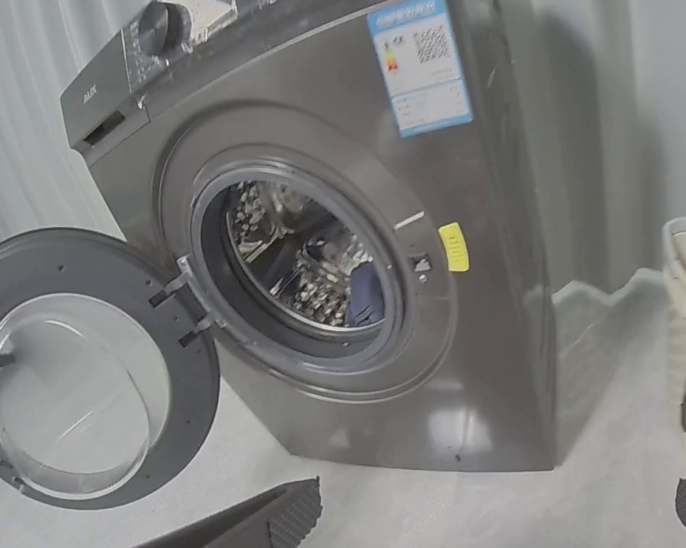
Between pixel 337,134 and pixel 387,495, the object deeper in the scene is pixel 387,495.
Between pixel 496,454 and pixel 203,138, the object deeper in the scene is pixel 496,454.
A string stretched from pixel 184,370 to pixel 161,428 would measure 11.3 centimetres.
Pixel 161,428 has a depth from the camera of 62.4 centimetres.
